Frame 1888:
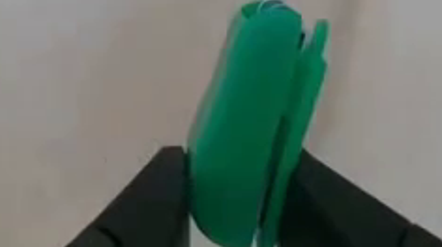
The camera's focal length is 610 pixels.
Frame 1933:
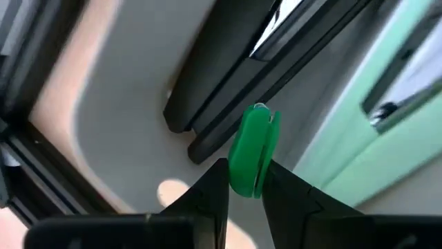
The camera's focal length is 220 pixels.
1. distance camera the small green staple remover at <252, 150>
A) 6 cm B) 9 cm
B) 9 cm
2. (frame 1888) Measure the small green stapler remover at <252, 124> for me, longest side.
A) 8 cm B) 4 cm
B) 4 cm
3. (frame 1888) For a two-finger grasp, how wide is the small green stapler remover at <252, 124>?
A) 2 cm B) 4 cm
A) 2 cm
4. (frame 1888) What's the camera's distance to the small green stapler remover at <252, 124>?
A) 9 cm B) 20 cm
A) 9 cm
